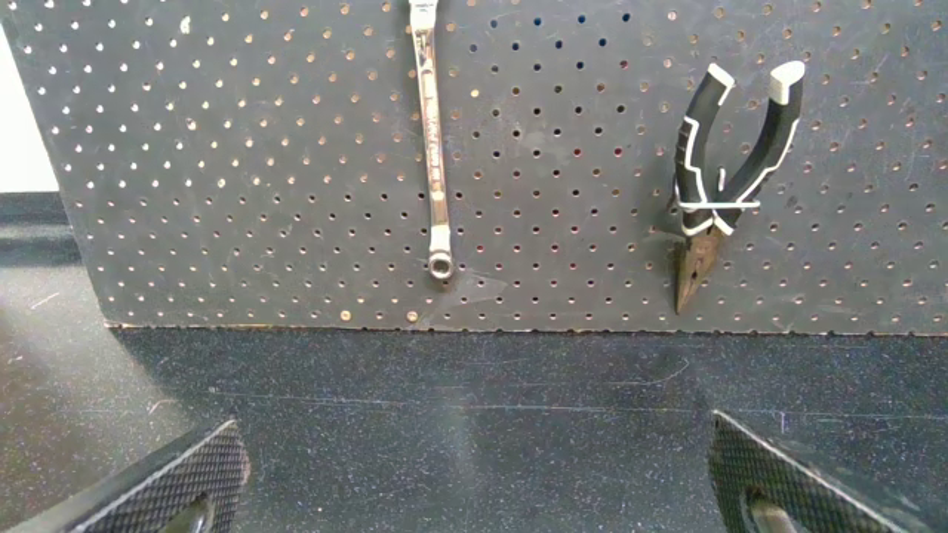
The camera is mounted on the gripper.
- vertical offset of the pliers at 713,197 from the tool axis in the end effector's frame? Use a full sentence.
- In gripper coordinates, the vertical correction needed to align with the pliers at 713,197 is 2.4 cm down.
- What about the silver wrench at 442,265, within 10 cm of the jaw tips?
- No
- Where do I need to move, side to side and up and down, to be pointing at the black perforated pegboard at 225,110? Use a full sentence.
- To center the black perforated pegboard at 225,110 on the tool axis, the gripper moves 17.7 cm to the left and 2.5 cm up.
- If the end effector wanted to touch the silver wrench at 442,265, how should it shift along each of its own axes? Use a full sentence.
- In the gripper frame, the offset from the fingertips to the silver wrench at 442,265 is 3.1 cm to the left, 8.0 cm down and 24.1 cm forward.
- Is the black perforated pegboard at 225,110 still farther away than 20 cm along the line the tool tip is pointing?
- Yes
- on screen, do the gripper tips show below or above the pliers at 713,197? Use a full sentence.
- The gripper tips appear below the pliers at 713,197 in the picture.
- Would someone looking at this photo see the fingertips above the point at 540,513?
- Yes.
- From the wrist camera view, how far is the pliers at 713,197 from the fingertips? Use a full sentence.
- The gap from the gripper tips to the pliers at 713,197 is around 28.1 cm.
